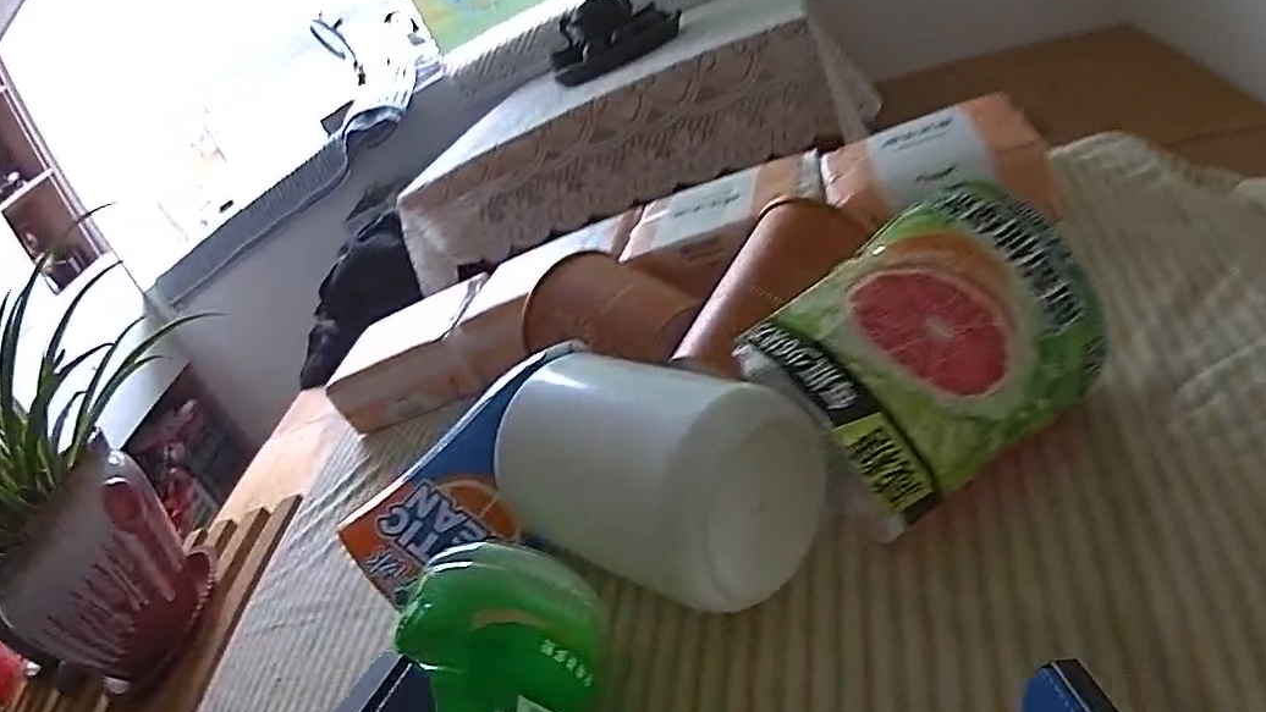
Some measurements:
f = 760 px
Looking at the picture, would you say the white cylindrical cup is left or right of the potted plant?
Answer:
right
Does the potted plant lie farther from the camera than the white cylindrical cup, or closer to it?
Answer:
farther
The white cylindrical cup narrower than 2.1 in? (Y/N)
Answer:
N
